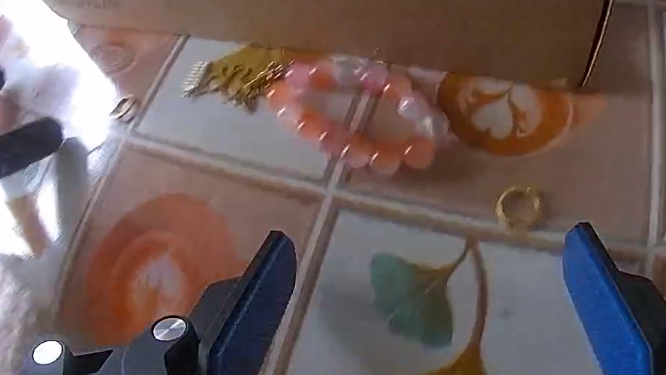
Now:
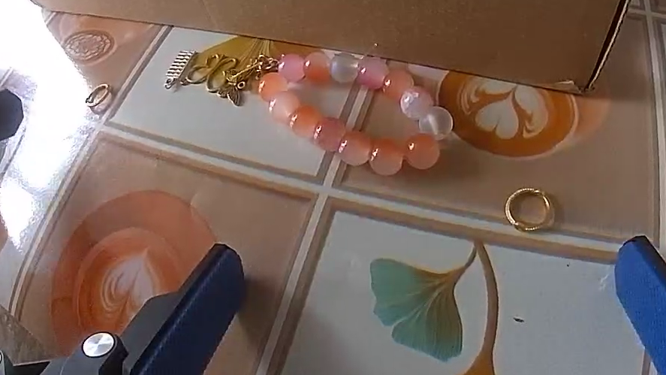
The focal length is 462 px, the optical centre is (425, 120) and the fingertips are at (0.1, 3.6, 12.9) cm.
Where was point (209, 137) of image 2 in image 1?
[224, 144]
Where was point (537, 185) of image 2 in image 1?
[528, 183]
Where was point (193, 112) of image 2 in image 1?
[209, 120]
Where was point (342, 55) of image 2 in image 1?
[345, 60]
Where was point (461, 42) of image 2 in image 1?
[455, 45]
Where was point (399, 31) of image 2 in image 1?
[397, 36]
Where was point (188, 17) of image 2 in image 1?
[202, 28]
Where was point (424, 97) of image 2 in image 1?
[421, 100]
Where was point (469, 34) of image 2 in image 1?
[462, 37]
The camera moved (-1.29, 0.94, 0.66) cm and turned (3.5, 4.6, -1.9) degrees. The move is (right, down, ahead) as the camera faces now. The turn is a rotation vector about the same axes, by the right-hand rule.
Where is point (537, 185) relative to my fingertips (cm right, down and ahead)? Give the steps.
Match in image 1: (528, 183)
Lens distortion: small
With the camera's turn undone = (528, 183) rotated by (-3.5, -4.6, 1.9) degrees = (488, 214)
Shift in x = 488 - 537 = -49 px
Pixels from centre = 488 - 425 = 63 px
Depth = (focal length · move right - pixels from centre · move ahead) / shift = (462 · (-1.29) - 63 · 0.66) / (-49) = (-595.98 - 41.58) / (-49) = -637.56 / (-49) = 13.0 cm
Right of the camera = (x - centre x) · depth / focal length = (537 - 425) · 13.0 / 462 = 3.2 cm
Down from the camera = (y - centre y) · depth / focal length = (185 - 120) · 13.0 / 462 = 1.8 cm
Offset = (right, down, depth) - fingertips = (3.2, 1.8, 13.0) - (0.1, 3.6, 12.9) = (3.1, -1.8, 0.1) cm
Would closing now pinch that exact spot? maybe
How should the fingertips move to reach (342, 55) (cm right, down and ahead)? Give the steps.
Match in image 1: (345, 60)
Lens distortion: small
With the camera's turn undone = (345, 60) rotated by (-3.5, -4.6, 1.9) degrees = (308, 84)
Shift in x = 308 - 342 = -34 px
Pixels from centre = 308 - 425 = -117 px
Depth = (focal length · move right - pixels from centre · move ahead) / shift = (462 · (-1.29) - (-117) · 0.66) / (-34) = (-595.98 - (-77.22)) / (-34) = -518.76 / (-34) = 15.3 cm
Right of the camera = (x - centre x) · depth / focal length = (342 - 425) · 15.3 / 462 = -2.7 cm
Down from the camera = (y - centre y) · depth / focal length = (55 - 120) · 15.3 / 462 = -2.2 cm
Offset = (right, down, depth) - fingertips = (-2.7, -2.2, 15.3) - (0.1, 3.6, 12.9) = (-2.8, -5.8, 2.4) cm
Would closing now pinch that exact spot? no
